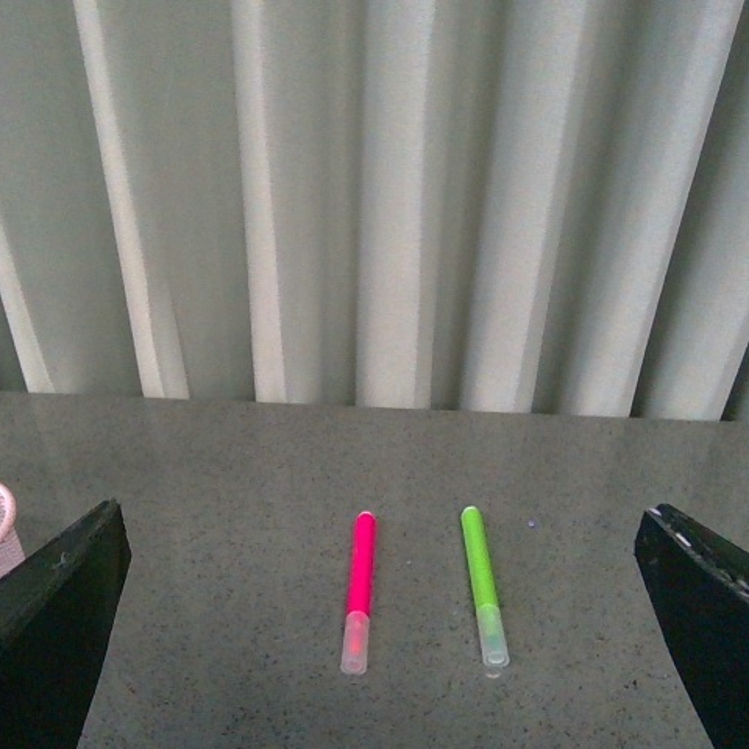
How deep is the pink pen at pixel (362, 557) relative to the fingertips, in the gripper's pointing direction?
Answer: 24.5 centimetres
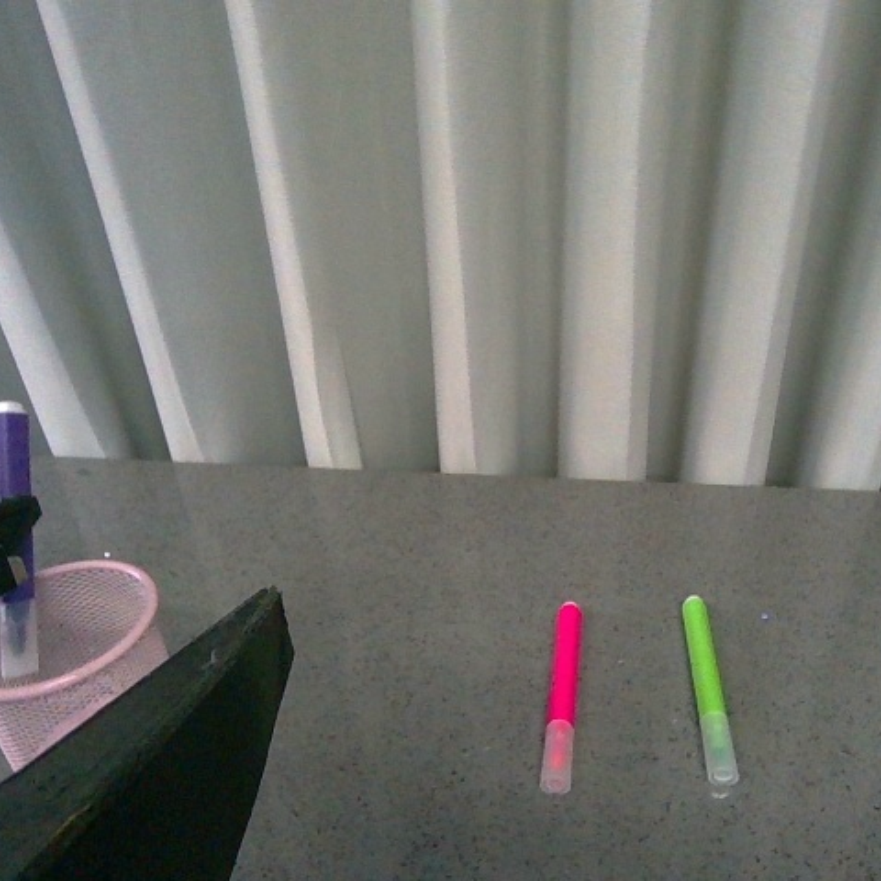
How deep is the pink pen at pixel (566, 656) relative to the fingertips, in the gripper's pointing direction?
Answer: 24.4 centimetres
